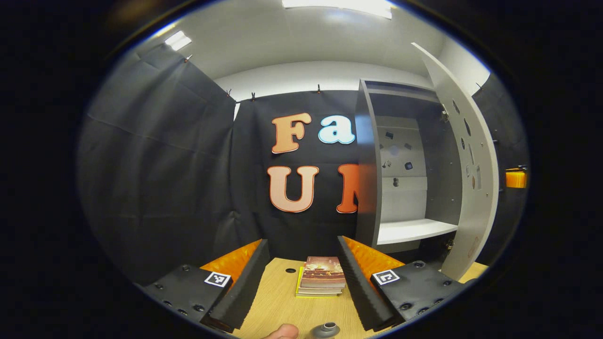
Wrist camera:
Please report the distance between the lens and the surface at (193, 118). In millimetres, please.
656 mm

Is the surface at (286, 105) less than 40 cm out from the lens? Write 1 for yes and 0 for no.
0

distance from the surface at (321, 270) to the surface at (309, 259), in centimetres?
14.3 cm

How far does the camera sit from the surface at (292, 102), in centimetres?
100.0 cm

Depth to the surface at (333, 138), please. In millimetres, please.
855 mm

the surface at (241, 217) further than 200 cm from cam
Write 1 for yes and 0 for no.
0

